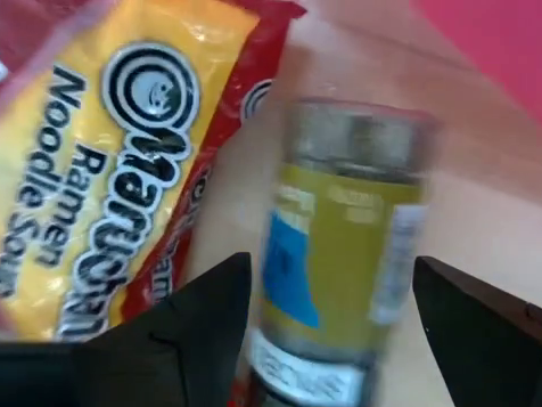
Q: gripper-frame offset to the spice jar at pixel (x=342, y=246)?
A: Right 0.1 cm; up 1.2 cm; back 0.8 cm.
